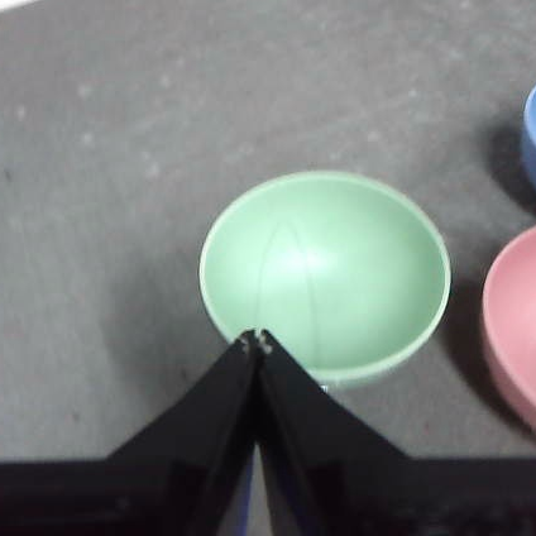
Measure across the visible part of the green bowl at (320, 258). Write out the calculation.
True size: about 14.9 cm
Opposite edges: (215, 222), (438, 321)
Size in pixels = sqrt((438 - 215)^2 + (321 - 222)^2) = 244 px
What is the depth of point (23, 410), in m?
0.384
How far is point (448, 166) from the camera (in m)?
0.490
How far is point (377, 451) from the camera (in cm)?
7.9
